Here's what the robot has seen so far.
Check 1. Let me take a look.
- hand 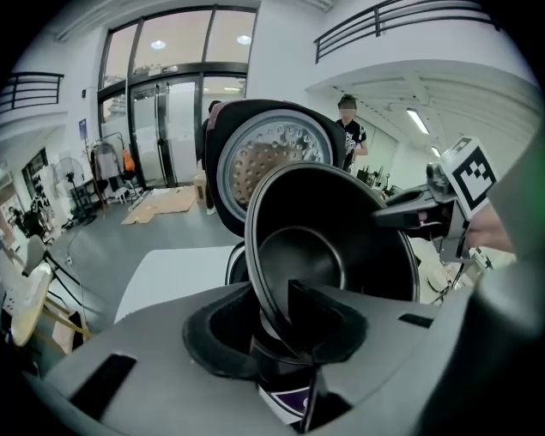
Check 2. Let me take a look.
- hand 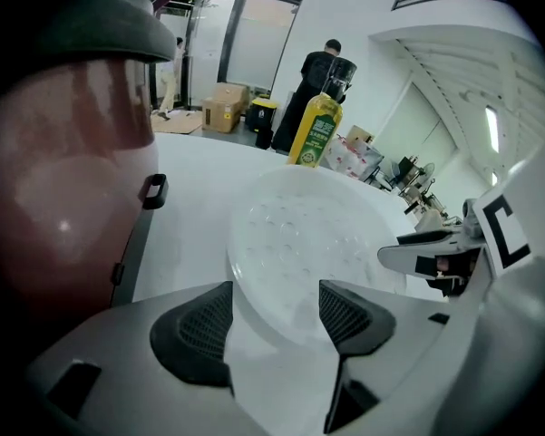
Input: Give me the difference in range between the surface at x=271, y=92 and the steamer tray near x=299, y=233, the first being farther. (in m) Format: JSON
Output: {"estimate_m": 1.65}
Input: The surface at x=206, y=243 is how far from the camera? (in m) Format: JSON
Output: {"estimate_m": 0.14}
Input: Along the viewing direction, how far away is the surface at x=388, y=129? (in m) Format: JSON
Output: {"estimate_m": 2.03}
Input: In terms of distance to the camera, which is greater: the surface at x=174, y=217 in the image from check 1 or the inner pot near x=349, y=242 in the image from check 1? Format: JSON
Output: {"estimate": "surface at x=174, y=217 in the image from check 1"}
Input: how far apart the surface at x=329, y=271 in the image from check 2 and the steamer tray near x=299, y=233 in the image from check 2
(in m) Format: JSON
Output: {"estimate_m": 0.06}
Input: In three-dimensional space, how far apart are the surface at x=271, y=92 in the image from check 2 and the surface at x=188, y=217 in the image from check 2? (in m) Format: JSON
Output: {"estimate_m": 2.71}
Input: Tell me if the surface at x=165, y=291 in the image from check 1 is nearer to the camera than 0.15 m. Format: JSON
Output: {"estimate": false}
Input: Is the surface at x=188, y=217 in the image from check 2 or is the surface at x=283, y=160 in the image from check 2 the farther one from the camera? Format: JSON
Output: {"estimate": "surface at x=283, y=160 in the image from check 2"}
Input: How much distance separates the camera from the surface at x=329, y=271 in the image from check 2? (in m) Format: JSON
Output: {"estimate_m": 0.16}
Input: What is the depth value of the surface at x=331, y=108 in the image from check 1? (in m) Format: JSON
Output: {"estimate_m": 2.33}
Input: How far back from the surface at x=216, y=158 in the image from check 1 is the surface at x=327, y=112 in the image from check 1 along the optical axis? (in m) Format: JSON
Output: {"estimate_m": 2.21}
